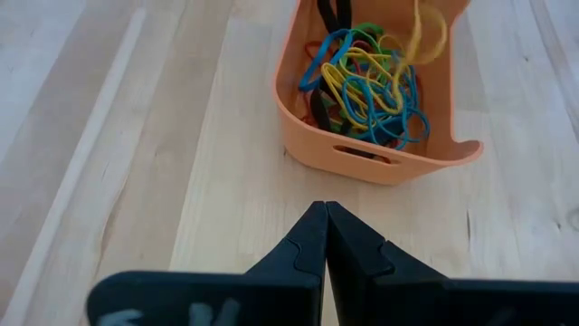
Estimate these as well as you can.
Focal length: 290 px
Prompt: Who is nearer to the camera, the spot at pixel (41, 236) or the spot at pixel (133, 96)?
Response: Closer: the spot at pixel (41, 236)

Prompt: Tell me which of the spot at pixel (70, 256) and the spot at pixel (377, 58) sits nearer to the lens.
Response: The spot at pixel (70, 256), by the look of it.

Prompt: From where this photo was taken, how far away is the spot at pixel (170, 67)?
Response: Around 275 millimetres.

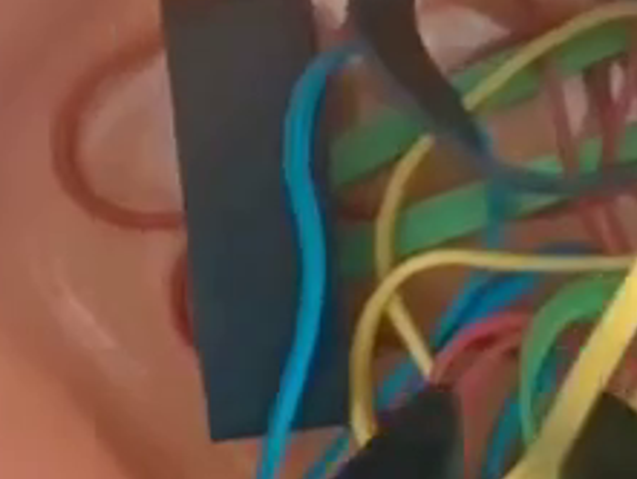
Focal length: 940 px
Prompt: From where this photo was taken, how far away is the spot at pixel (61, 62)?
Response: Around 137 millimetres.

